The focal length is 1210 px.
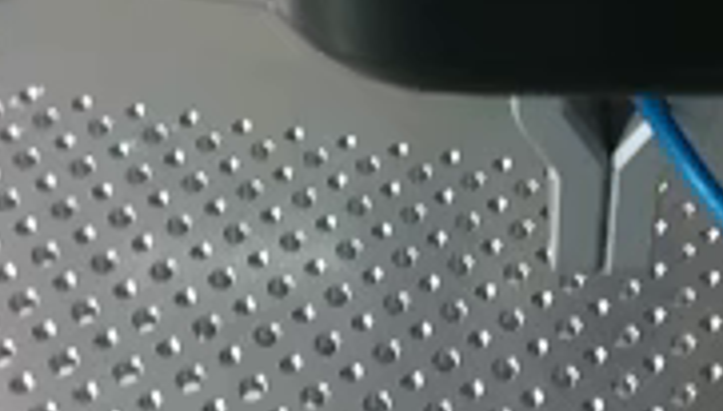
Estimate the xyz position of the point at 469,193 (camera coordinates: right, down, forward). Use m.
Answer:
(0.040, -0.004, 0.449)

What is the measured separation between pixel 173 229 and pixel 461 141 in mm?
112

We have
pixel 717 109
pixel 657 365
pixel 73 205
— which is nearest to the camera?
pixel 657 365

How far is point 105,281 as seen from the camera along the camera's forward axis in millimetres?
423

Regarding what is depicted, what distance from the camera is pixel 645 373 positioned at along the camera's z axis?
1.316 feet

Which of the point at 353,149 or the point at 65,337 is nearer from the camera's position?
the point at 65,337

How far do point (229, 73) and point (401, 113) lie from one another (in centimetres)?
7.0

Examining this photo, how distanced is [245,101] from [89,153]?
0.199 feet

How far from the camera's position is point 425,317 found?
0.415 metres

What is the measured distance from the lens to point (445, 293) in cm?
42.1

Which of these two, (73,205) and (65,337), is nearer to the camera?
(65,337)

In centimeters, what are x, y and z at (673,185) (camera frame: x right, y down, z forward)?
(11.9, -0.8, 45.3)

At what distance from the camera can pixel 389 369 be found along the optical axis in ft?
1.319

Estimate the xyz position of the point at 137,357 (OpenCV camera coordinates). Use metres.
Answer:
(-0.071, 0.049, 0.405)

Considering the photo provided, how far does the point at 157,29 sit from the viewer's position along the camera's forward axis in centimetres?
50.0

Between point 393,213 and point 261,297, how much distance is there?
5.8 centimetres

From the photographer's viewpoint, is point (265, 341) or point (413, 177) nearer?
point (265, 341)

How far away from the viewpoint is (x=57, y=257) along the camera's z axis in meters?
0.431

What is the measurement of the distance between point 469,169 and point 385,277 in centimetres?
6.0

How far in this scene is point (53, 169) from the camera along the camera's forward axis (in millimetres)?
454

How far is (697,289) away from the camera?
0.423 meters

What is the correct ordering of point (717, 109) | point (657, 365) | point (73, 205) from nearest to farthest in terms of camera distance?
point (657, 365)
point (73, 205)
point (717, 109)

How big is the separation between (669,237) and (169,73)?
20.3cm
